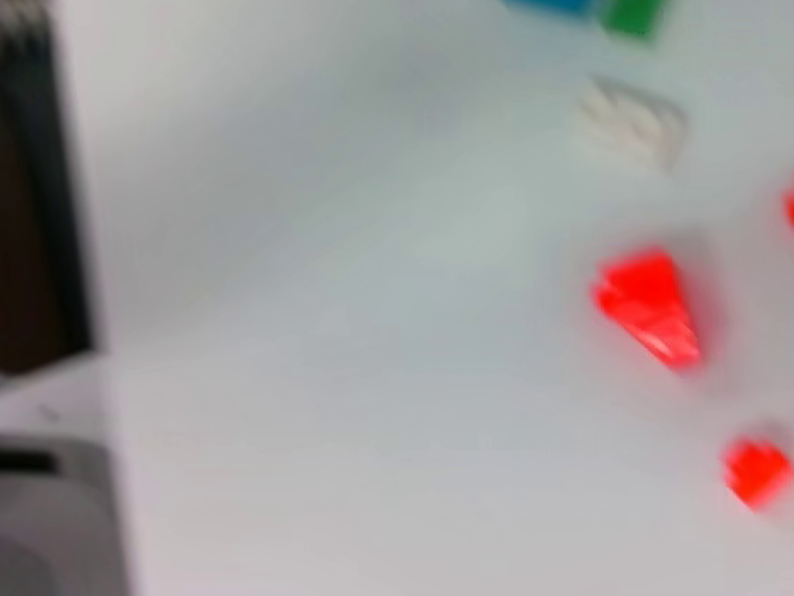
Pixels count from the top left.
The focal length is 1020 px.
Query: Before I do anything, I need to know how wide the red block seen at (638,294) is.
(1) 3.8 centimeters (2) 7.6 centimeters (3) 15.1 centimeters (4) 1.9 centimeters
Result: (4)
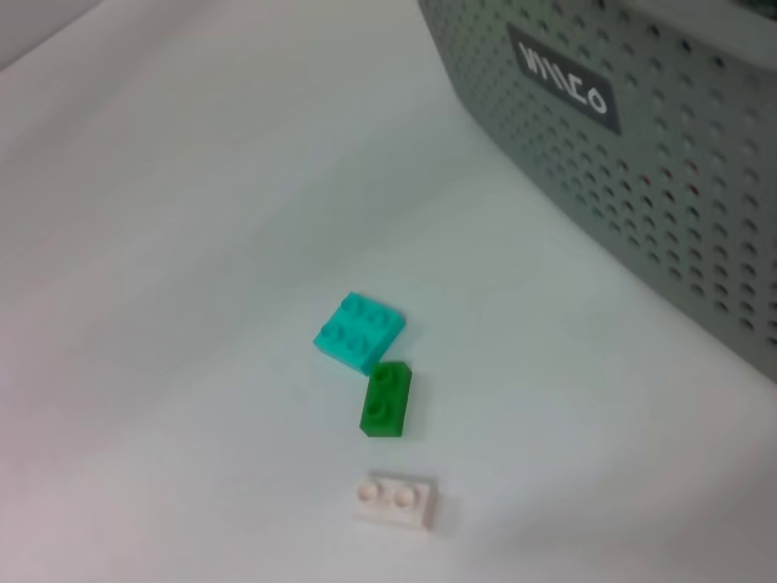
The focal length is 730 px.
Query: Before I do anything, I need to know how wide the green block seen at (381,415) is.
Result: 1.8 centimeters
